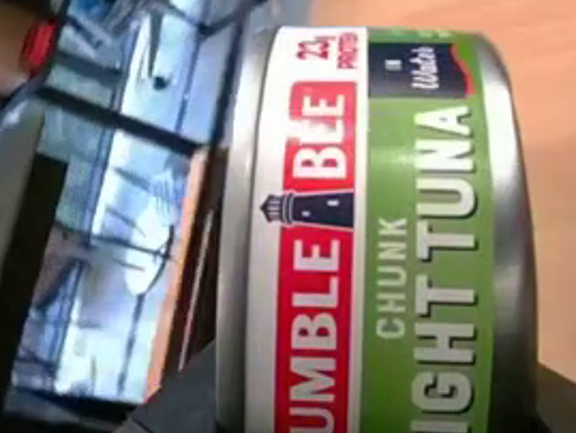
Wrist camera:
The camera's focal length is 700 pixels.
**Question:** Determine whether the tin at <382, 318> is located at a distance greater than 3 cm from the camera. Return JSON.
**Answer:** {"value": true}

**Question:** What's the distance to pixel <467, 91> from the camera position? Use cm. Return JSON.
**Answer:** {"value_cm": 8.2}

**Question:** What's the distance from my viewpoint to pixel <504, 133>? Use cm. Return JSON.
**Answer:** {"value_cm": 7.9}

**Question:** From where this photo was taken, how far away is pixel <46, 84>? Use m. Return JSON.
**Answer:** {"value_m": 2.199}

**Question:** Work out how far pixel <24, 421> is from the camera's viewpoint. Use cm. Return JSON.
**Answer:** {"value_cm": 74.9}

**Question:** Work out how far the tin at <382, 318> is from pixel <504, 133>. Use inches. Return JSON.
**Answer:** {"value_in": 1.0}

